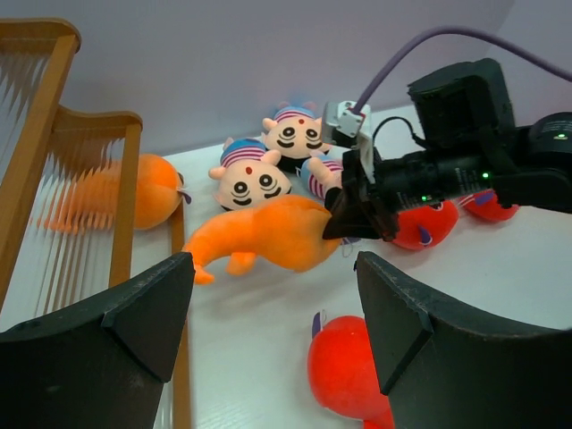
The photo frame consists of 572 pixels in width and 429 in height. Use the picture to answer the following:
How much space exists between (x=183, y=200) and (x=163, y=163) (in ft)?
0.347

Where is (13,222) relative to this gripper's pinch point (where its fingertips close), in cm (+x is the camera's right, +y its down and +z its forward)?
(-21.0, -1.4, 12.3)

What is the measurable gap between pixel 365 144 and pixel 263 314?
12.31 inches

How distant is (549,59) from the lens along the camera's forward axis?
725mm

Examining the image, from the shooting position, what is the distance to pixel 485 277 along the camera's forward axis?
1.931 feet

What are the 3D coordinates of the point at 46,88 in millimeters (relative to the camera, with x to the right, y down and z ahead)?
(-257, -139, 367)

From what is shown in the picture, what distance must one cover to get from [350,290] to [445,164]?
291 millimetres

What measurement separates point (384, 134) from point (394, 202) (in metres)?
0.489

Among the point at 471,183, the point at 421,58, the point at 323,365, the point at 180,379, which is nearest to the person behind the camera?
the point at 471,183

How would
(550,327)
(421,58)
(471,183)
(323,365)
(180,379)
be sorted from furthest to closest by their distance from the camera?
1. (421,58)
2. (550,327)
3. (180,379)
4. (323,365)
5. (471,183)

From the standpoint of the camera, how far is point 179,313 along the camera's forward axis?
13.0cm

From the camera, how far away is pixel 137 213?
20.72 inches

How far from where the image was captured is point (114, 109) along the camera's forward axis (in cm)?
61.0

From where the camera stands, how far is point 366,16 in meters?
0.655

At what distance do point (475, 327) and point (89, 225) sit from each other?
0.616 meters

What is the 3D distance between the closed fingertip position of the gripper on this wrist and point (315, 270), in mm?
437

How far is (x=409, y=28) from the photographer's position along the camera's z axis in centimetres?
71.1

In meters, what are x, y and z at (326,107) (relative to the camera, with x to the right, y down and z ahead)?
(0.036, -0.104, 0.326)

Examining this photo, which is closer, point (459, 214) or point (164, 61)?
point (164, 61)

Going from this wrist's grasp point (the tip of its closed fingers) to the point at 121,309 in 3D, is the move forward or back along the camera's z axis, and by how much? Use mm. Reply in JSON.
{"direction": "back", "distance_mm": 63}

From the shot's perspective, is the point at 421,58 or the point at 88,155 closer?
the point at 88,155

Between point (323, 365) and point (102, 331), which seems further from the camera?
point (323, 365)

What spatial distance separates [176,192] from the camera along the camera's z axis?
56.0 centimetres

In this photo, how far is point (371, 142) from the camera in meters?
0.324

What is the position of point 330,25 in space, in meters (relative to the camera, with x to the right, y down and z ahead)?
(0.077, -0.359, 0.642)

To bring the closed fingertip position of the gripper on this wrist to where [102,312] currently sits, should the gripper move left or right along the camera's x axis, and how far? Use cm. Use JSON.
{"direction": "left", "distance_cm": 3.9}

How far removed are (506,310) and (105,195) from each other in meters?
0.671
